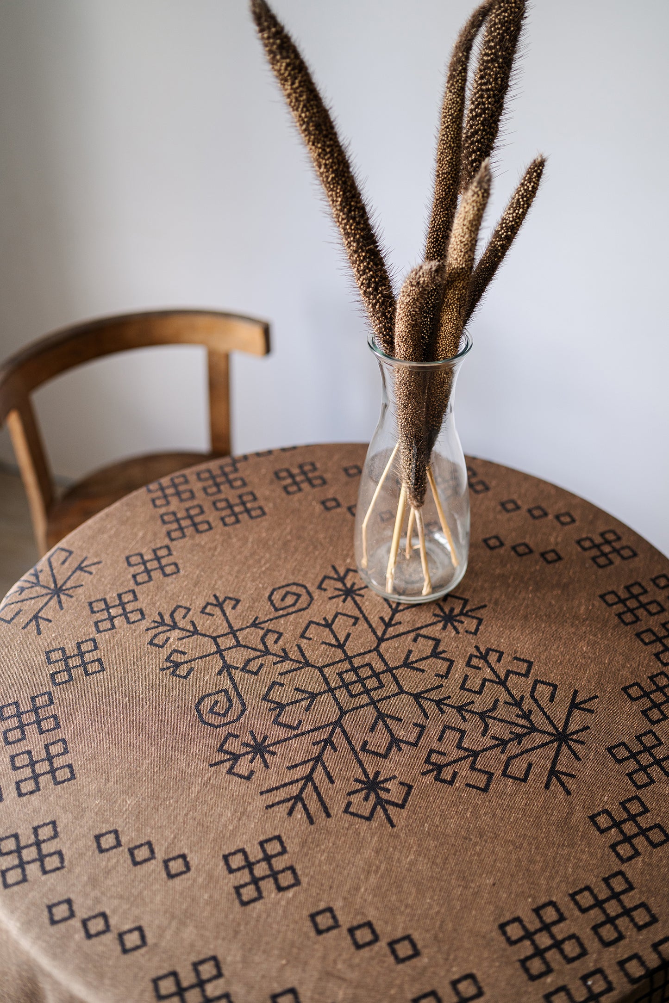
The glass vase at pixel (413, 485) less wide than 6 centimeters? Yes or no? No.
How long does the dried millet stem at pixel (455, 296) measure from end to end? 25.1 centimeters.
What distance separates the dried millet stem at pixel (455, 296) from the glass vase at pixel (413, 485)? 20.1 centimeters.
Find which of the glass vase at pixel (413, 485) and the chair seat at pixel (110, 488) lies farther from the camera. The chair seat.
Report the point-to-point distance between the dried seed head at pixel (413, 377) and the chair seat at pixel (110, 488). 79.3 centimeters.
